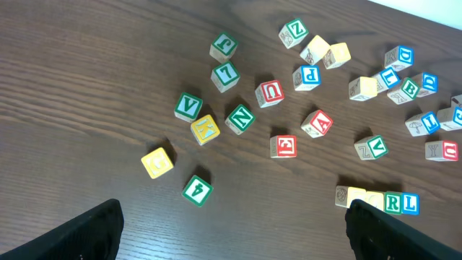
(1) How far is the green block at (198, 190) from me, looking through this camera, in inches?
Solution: 12in
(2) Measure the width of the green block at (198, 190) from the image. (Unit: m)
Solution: 0.03m
